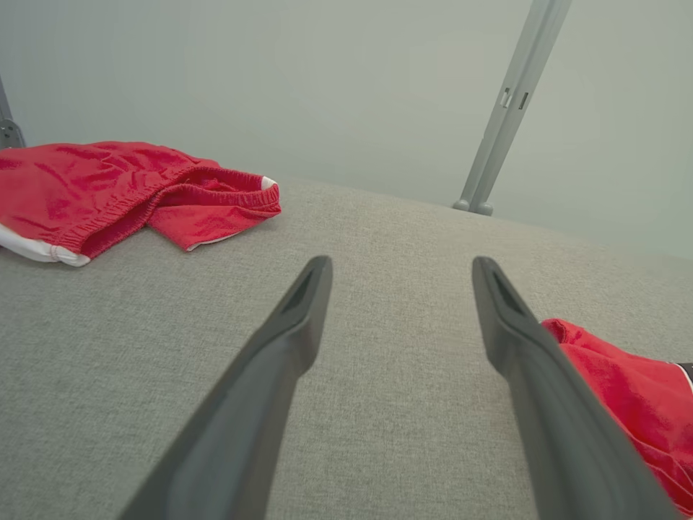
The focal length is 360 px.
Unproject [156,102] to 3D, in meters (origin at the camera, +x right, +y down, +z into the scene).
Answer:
(-0.354, -0.296, 0.690)

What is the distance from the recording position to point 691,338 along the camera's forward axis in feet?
1.030

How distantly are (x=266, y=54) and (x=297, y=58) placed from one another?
5.4 centimetres

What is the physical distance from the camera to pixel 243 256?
1.022 ft

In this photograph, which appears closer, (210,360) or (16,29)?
(210,360)

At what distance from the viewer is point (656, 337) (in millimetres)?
308

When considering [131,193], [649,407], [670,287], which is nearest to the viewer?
[649,407]

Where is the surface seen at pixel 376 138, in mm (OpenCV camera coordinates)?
(62, -249, 710)

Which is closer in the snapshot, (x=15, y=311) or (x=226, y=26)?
(x=15, y=311)

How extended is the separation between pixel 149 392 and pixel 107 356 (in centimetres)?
3.8

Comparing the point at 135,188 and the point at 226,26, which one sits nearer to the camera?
the point at 135,188

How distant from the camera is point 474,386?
0.240 m

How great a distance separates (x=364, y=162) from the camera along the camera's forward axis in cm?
74.4

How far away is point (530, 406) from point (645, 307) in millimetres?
406

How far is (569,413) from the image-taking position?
0.061 metres

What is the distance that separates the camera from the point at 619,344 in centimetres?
29.3

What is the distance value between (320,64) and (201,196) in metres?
0.434

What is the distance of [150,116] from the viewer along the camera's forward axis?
70.6 cm

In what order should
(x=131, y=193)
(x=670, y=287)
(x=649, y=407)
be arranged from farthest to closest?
(x=670, y=287) → (x=131, y=193) → (x=649, y=407)

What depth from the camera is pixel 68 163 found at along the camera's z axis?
0.352 meters

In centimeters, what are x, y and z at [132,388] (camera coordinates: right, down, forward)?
(-12.1, 7.3, 21.6)

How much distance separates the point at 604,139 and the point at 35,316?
2.853 feet

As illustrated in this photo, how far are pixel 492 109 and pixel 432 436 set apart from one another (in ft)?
2.121
